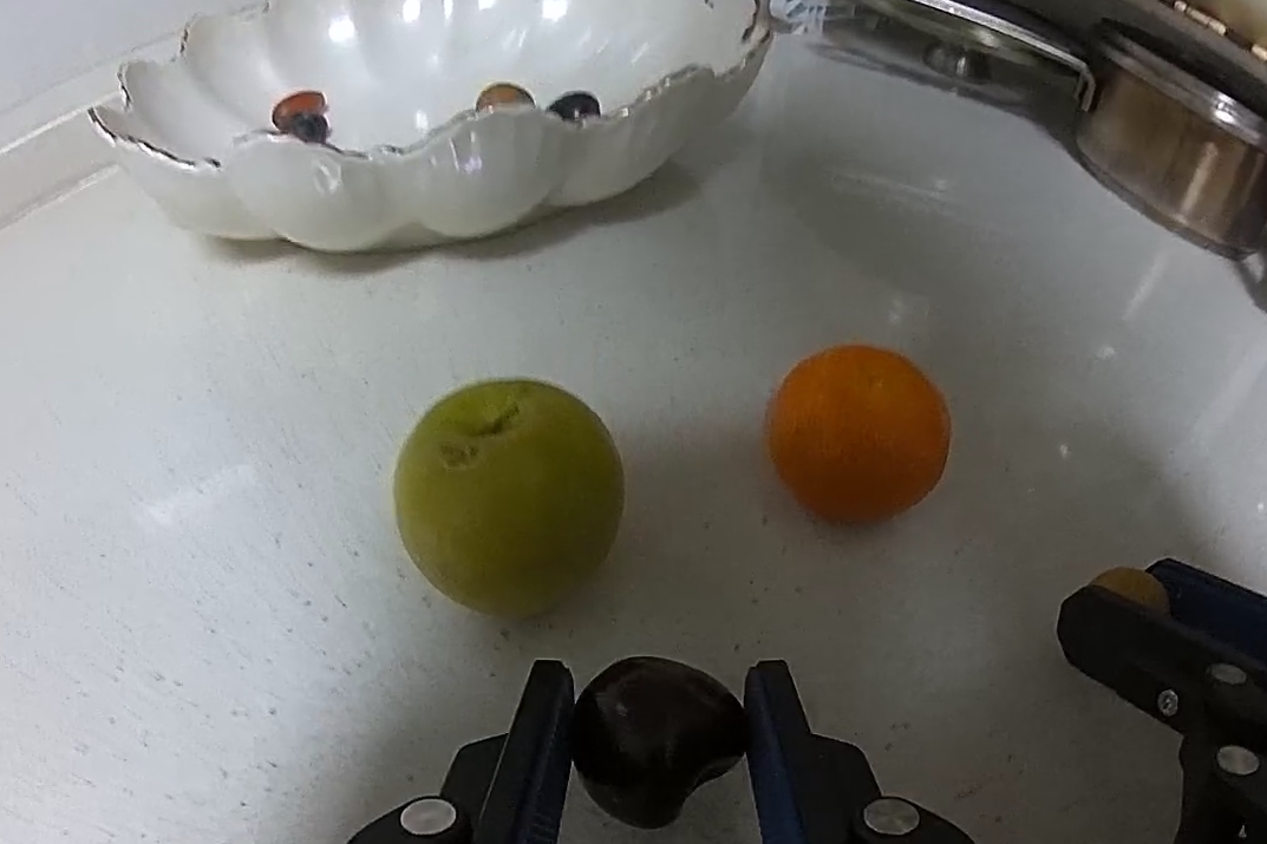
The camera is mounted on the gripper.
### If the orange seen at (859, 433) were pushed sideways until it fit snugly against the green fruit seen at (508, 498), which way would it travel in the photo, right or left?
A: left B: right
A

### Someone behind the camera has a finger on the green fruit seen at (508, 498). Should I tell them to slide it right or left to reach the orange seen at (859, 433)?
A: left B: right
B

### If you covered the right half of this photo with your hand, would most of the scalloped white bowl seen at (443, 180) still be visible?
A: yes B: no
A

